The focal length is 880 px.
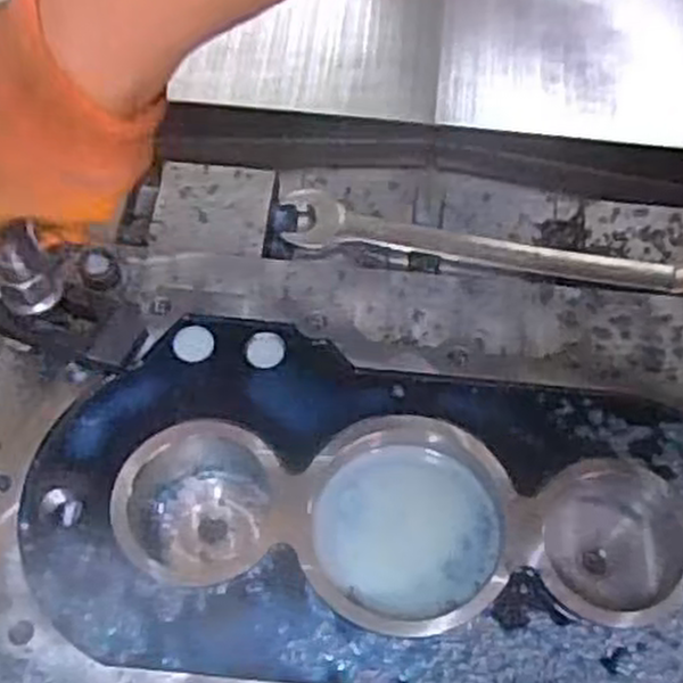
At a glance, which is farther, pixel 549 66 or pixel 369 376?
pixel 549 66

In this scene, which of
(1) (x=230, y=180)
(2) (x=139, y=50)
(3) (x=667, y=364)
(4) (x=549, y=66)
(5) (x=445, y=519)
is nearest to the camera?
(2) (x=139, y=50)

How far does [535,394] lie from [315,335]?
126 millimetres

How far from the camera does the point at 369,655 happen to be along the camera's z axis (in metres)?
0.41

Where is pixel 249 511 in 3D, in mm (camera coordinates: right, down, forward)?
(-52, 97, 502)

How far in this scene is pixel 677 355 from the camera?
53.9 cm

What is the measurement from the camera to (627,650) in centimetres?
41.4

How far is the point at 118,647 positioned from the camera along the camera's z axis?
418mm

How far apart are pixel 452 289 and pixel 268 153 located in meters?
0.29

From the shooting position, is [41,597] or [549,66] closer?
[41,597]

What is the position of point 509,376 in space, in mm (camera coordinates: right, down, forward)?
(93, 19, 485)

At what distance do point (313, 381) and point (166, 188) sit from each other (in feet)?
0.75

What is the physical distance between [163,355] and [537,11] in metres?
0.63

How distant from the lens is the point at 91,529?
17.73 inches

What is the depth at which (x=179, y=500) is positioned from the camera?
501mm

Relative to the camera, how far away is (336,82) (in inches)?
35.89

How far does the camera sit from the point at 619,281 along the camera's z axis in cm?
59.1

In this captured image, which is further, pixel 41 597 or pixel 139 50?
pixel 41 597

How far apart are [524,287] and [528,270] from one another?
4.6 cm

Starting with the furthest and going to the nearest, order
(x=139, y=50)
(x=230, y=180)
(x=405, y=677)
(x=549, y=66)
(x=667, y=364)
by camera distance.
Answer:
(x=549, y=66), (x=230, y=180), (x=667, y=364), (x=405, y=677), (x=139, y=50)

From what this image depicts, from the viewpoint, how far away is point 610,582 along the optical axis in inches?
18.32

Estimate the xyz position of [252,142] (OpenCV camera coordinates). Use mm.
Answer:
(-77, -172, 787)

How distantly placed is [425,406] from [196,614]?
0.521ft
